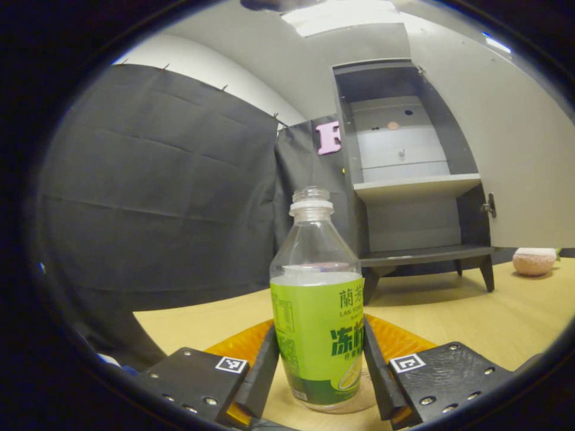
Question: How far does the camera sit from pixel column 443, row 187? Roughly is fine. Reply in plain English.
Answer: The camera is separated from pixel column 443, row 187 by 41 centimeters.

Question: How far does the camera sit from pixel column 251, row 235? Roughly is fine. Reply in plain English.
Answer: The camera is separated from pixel column 251, row 235 by 123 centimeters.

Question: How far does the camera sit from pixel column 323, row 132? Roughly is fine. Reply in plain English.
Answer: The camera is separated from pixel column 323, row 132 by 146 centimeters.

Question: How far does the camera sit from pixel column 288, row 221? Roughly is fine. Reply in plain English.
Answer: The camera is separated from pixel column 288, row 221 by 132 centimeters.

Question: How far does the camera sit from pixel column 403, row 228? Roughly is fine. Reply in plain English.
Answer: The camera is separated from pixel column 403, row 228 by 66 centimeters.

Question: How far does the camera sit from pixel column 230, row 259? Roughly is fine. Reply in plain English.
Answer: The camera is separated from pixel column 230, row 259 by 108 centimeters.

